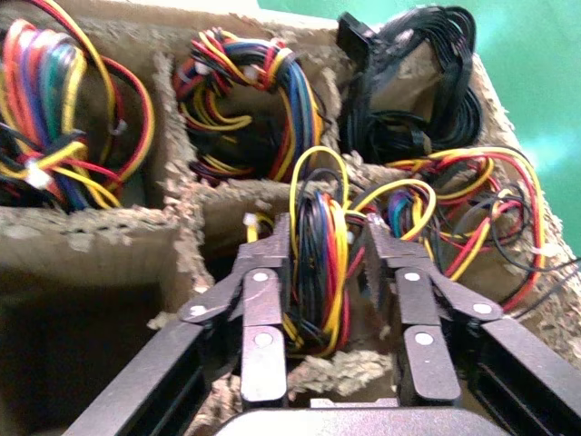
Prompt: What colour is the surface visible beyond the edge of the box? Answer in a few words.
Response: Green

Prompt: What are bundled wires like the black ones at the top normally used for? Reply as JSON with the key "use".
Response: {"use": "carrying electrical power or signals"}

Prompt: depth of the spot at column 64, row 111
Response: Somewhere near 12.9 cm.

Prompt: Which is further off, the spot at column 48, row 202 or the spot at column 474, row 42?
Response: Farther: the spot at column 474, row 42

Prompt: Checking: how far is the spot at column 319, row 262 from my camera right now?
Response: 16.3 cm or so.

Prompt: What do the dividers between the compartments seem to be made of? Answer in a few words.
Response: Worn brown cardboard

